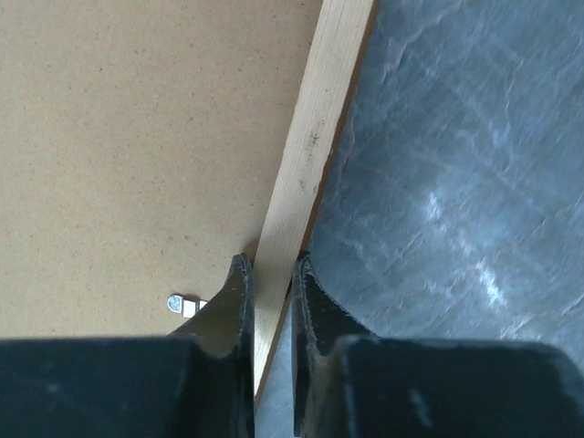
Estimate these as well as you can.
In this picture, how far from the camera is pixel (47, 271)?
Answer: 17.7 cm or so.
From where this photo was taken, how far away is pixel (479, 158)?
Answer: The depth is 13.8 cm.
Tell me the distance between the camera and pixel (343, 92).
Answer: That's 13.1 cm.
